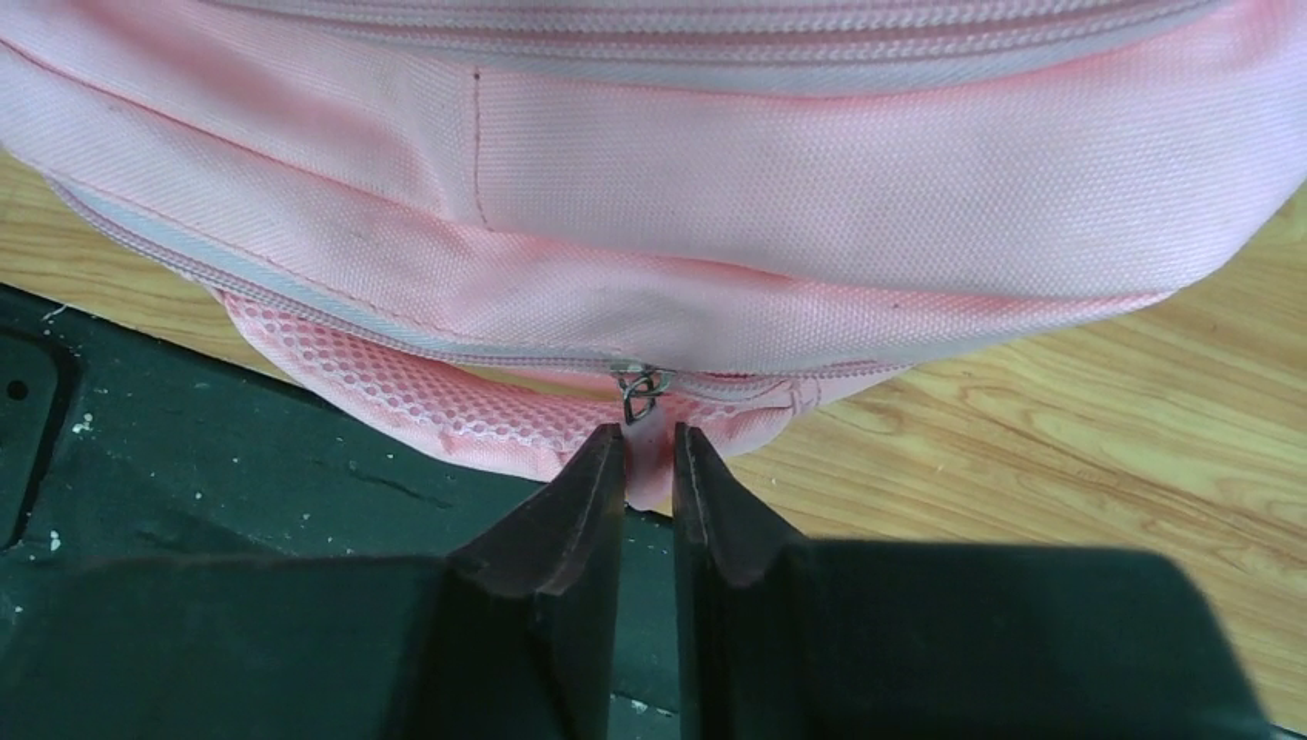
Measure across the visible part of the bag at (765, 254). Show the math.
Real span: about 18.1 cm
Endpoints: (142, 254), (1235, 254)
Apparent span = 1235 - 142 = 1093 px
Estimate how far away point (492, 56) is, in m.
0.095
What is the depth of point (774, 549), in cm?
7.9
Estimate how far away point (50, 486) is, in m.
0.213
